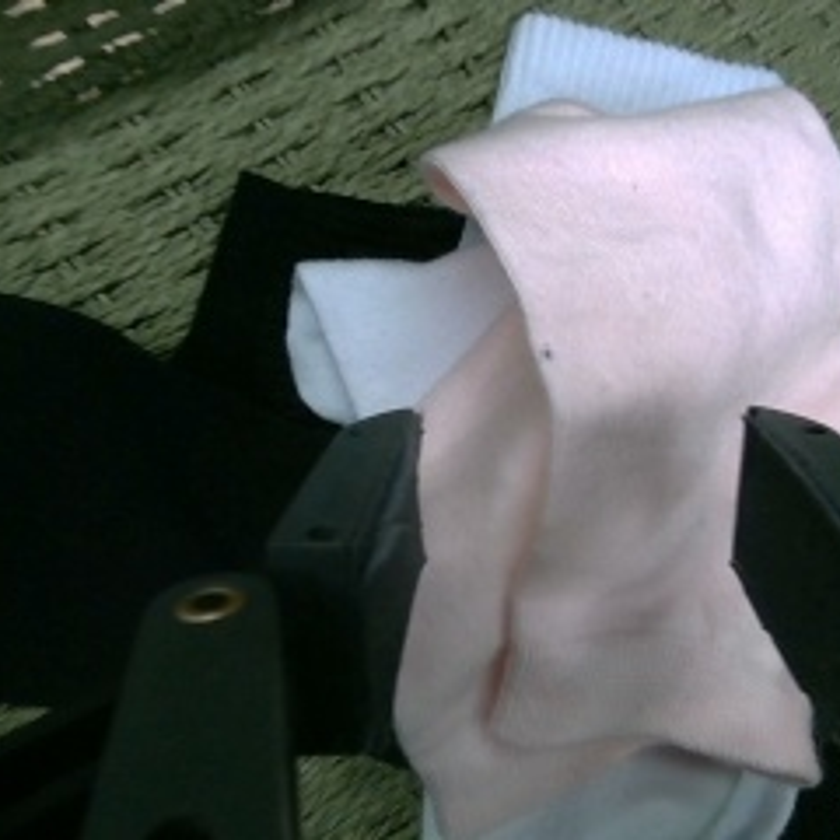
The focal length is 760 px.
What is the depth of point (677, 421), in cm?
11.7
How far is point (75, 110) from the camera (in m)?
0.176
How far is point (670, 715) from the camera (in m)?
0.127
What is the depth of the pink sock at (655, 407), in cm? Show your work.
Actual size ~ 11.1 cm
Endpoints: (636, 747), (673, 111)
Apparent size = sqrt((673 - 636)**2 + (747 - 111)**2) = 637 px
Depth = focal length * actual size / apparent size = 760 * 11.1 / 637 = 13.2 cm
